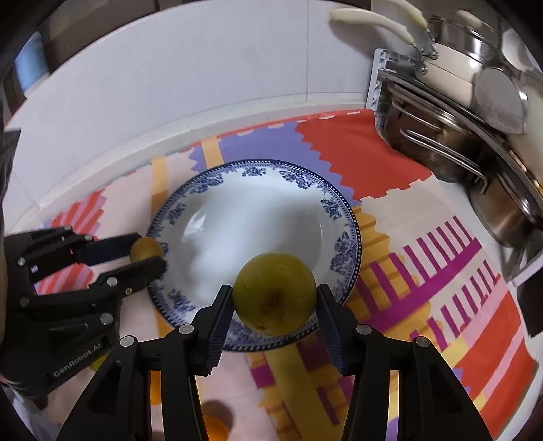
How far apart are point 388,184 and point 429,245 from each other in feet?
0.328

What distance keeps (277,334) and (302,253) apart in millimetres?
98

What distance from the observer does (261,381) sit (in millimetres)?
131

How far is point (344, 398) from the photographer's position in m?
0.118

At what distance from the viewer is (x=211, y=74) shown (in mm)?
228

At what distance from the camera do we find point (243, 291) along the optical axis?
0.100 meters

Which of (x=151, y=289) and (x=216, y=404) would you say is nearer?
(x=216, y=404)

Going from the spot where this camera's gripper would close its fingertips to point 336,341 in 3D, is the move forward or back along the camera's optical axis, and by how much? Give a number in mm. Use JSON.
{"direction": "back", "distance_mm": 59}

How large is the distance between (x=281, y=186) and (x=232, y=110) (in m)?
0.165

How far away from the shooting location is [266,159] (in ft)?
0.845

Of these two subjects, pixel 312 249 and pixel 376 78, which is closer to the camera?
pixel 312 249

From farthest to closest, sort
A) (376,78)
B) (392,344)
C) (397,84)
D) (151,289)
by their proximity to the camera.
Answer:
(376,78) → (397,84) → (151,289) → (392,344)

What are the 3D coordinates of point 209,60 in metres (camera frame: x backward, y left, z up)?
(-0.208, 0.092, 0.242)

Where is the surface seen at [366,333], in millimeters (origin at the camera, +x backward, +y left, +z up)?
(-67, -35, -38)

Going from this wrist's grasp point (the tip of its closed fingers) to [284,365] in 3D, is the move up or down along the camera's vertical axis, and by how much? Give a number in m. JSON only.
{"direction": "down", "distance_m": 0.065}

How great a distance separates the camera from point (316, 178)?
235 millimetres

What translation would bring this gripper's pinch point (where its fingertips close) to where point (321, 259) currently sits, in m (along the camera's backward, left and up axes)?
(-0.054, -0.041, 0.013)

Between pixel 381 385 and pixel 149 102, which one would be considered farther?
pixel 149 102

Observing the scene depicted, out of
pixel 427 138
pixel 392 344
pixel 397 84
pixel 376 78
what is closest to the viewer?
pixel 392 344

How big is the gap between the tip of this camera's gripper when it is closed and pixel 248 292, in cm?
3.5

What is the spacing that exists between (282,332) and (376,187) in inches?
8.79

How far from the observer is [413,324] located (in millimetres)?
147

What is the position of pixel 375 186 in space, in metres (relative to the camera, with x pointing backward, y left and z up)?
(-0.246, -0.131, 0.062)

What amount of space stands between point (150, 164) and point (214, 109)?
5.31 inches

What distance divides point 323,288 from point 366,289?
9.1cm

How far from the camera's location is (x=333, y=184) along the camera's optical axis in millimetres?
249

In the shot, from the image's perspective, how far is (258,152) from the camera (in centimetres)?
28.4
